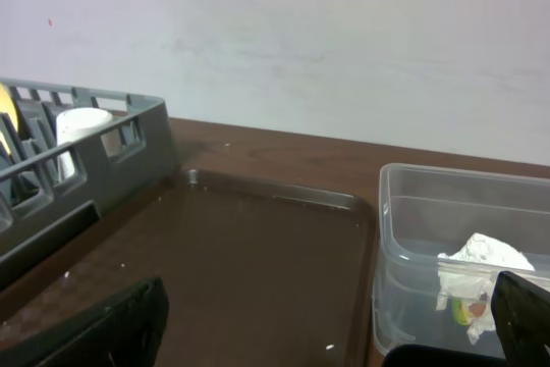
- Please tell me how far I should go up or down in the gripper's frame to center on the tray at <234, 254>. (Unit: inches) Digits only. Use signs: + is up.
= -5.5
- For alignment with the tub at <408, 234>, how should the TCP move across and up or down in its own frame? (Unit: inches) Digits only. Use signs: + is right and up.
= [3.4, -4.7]
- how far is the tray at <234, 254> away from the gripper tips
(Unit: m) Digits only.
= 0.267
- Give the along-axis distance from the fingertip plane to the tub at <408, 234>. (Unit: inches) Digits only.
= 8.6
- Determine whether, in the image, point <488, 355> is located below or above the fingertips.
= below
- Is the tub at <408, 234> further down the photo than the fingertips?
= no
